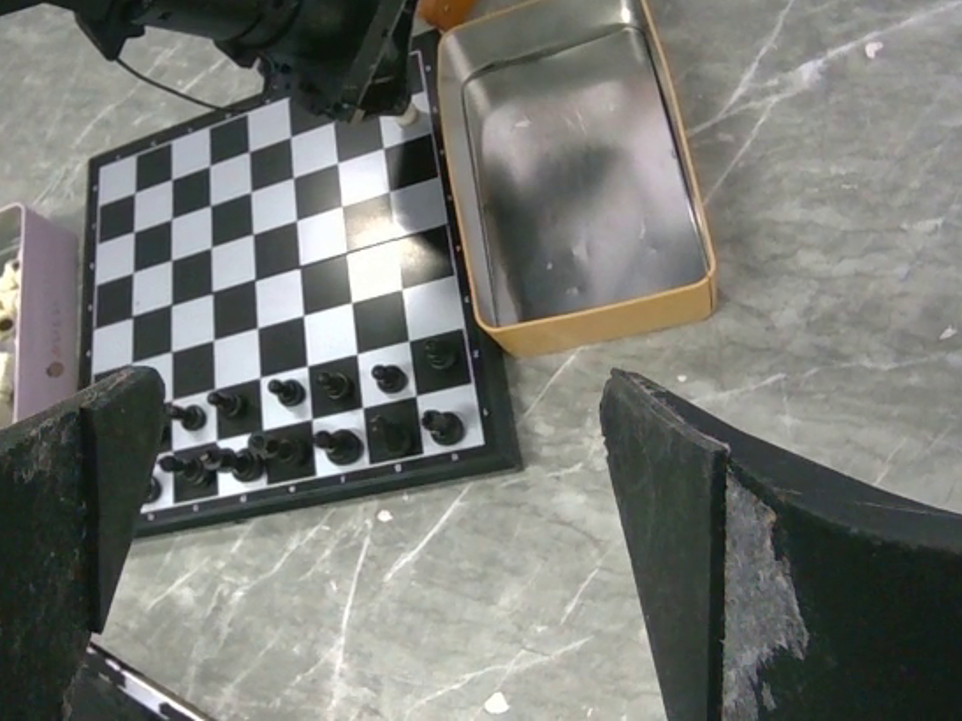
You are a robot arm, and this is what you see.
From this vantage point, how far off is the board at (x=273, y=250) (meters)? That's 0.479 meters.
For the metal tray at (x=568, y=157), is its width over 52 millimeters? yes
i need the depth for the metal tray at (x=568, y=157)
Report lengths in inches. That's 17.4 inches.
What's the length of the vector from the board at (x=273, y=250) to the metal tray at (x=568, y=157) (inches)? It's about 7.4 inches.
